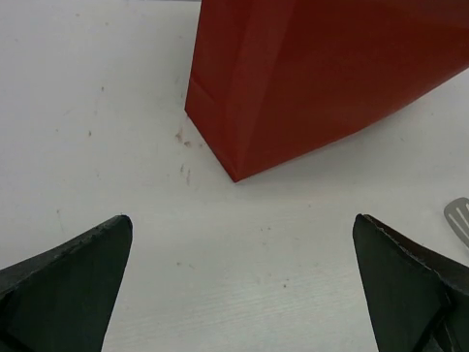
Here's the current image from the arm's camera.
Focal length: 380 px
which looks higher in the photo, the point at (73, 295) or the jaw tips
The jaw tips are higher in the photo.
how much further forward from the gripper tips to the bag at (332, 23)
Close to 15.2 centimeters.
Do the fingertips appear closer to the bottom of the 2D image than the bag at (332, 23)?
Yes.
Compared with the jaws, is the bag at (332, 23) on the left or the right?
Pretty sure it's right.
